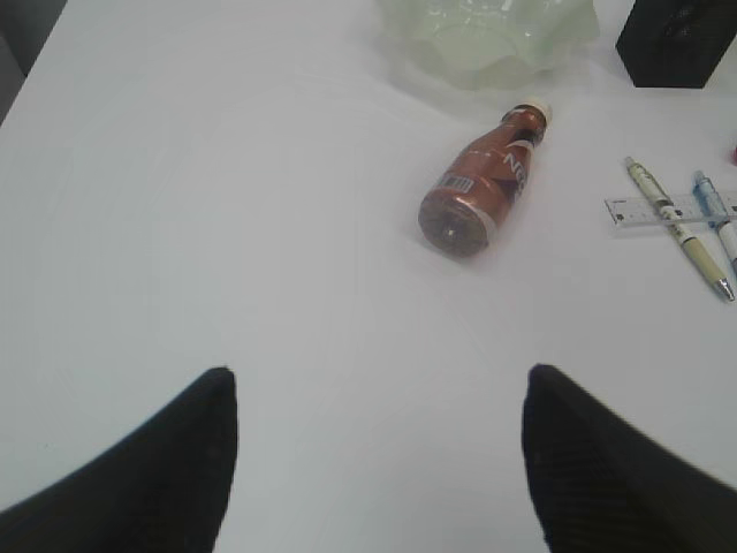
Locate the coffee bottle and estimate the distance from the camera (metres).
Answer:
(484, 191), 0.390 metres

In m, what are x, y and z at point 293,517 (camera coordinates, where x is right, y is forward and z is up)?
(-0.042, 0.313, -0.143)

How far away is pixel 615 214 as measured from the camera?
0.45 metres

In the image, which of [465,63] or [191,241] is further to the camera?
[465,63]

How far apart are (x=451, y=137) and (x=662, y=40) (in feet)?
0.71

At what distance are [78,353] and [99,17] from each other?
0.39m

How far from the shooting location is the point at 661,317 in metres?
0.40

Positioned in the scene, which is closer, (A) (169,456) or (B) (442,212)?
(A) (169,456)

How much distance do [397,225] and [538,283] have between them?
0.373 ft

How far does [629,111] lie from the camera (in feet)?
1.77

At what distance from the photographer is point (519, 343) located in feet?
1.26

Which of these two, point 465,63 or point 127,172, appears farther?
point 465,63

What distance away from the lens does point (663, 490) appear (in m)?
0.07

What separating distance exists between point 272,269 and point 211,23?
0.33 metres

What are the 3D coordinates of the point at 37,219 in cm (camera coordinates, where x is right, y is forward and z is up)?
(-24.9, 42.9, 2.9)

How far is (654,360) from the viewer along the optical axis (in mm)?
382

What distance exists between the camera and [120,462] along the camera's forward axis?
8.2 centimetres

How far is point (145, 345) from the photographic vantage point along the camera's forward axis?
371mm
